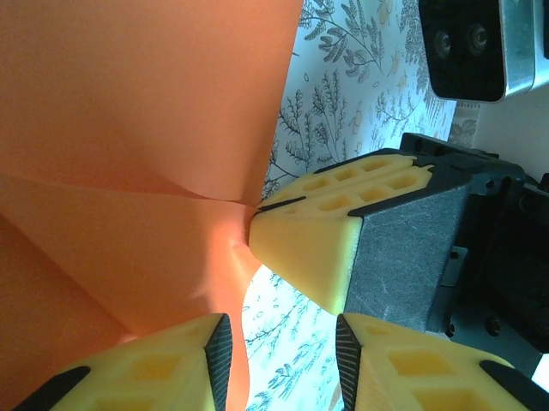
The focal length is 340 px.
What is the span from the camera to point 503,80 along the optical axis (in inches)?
4.02

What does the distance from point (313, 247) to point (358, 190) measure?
25mm

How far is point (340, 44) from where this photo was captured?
154 mm

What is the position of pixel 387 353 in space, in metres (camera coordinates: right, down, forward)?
(0.022, 0.030, 0.068)

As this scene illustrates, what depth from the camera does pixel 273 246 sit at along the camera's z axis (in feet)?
0.374

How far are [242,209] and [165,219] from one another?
1.30 inches

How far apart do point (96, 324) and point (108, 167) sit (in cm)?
3.9

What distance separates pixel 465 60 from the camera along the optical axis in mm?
114

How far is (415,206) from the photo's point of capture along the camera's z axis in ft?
0.315

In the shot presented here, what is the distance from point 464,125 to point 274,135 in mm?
585

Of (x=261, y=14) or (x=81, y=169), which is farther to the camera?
(x=261, y=14)

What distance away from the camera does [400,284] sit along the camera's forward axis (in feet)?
0.347

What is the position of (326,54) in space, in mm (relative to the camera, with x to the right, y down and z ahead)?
(21, -66, 145)

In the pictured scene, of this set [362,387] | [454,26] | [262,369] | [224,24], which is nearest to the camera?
[362,387]

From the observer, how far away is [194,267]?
0.104 m

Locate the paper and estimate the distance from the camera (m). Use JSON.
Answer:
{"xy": [129, 103], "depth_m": 0.075}

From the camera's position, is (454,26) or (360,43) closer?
(454,26)

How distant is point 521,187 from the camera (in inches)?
4.14
